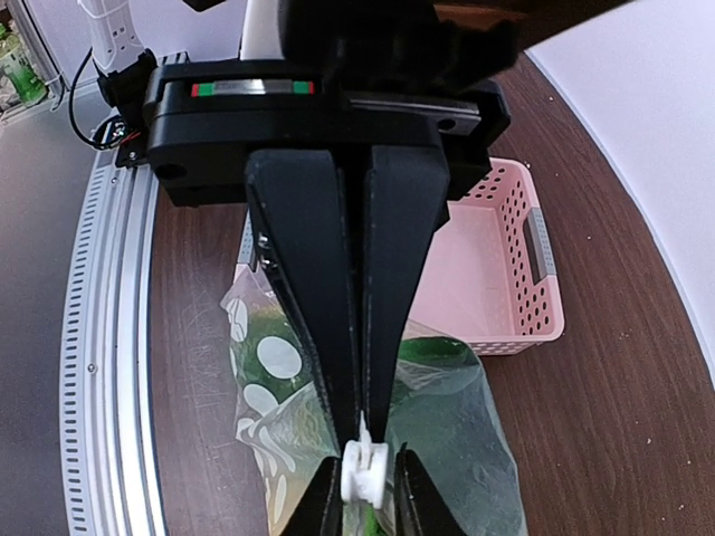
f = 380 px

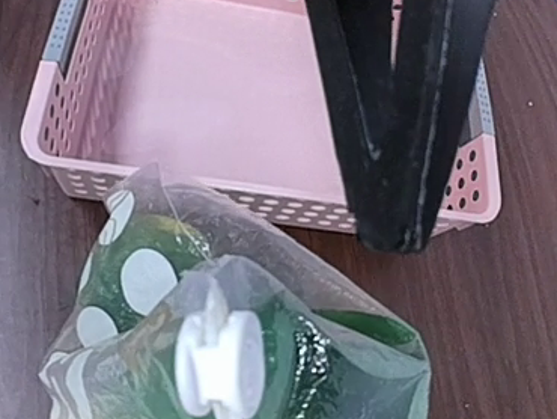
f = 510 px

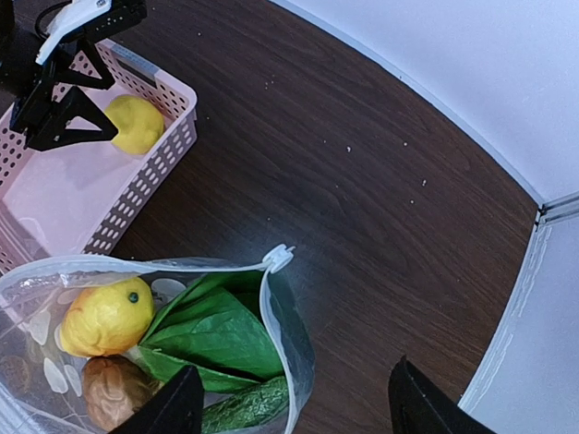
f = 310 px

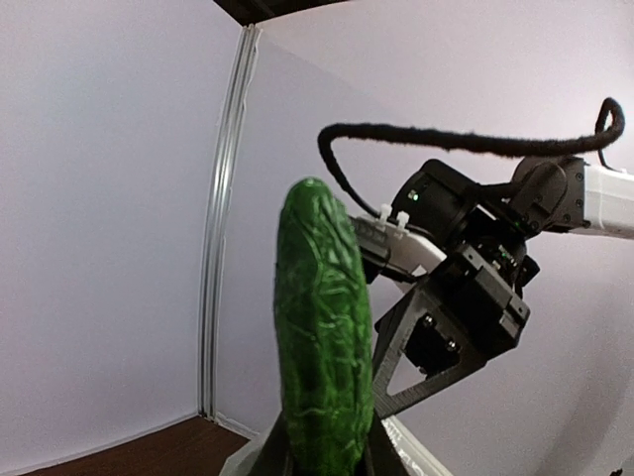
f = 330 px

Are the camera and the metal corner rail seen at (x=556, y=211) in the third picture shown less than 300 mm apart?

No.

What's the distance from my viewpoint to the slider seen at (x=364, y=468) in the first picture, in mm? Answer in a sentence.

The image puts the slider seen at (x=364, y=468) in the first picture at a depth of 80 mm.

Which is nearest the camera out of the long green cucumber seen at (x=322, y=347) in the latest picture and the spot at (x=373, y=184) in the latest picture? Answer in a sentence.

From the camera's viewpoint, the closer of the long green cucumber seen at (x=322, y=347) in the latest picture and the spot at (x=373, y=184) in the latest picture is the long green cucumber seen at (x=322, y=347) in the latest picture.

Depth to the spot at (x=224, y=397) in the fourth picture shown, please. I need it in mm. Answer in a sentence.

From the look of it, the spot at (x=224, y=397) in the fourth picture shown is 671 mm from the camera.

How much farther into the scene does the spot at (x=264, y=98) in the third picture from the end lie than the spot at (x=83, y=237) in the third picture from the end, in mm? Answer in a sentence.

The distance from the camera to the spot at (x=264, y=98) in the third picture from the end exceeds that to the spot at (x=83, y=237) in the third picture from the end by 63 mm.

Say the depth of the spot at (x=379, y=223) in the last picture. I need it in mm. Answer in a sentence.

From where the picture was taken, the spot at (x=379, y=223) in the last picture is about 219 mm away.

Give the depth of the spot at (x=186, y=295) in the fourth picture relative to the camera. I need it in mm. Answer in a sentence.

In camera coordinates, the spot at (x=186, y=295) in the fourth picture has a depth of 652 mm.

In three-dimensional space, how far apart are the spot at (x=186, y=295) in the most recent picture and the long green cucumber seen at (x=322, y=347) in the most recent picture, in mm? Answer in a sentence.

Between the spot at (x=186, y=295) in the most recent picture and the long green cucumber seen at (x=322, y=347) in the most recent picture, the distance is 659 mm.

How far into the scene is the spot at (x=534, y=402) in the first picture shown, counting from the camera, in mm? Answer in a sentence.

The distance from the camera to the spot at (x=534, y=402) in the first picture shown is 356 mm.

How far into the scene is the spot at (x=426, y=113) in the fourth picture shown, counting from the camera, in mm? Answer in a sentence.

The camera sees the spot at (x=426, y=113) in the fourth picture shown at a depth of 543 mm.

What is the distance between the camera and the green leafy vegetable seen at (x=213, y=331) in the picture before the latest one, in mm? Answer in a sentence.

The green leafy vegetable seen at (x=213, y=331) in the picture before the latest one sits 169 mm from the camera.

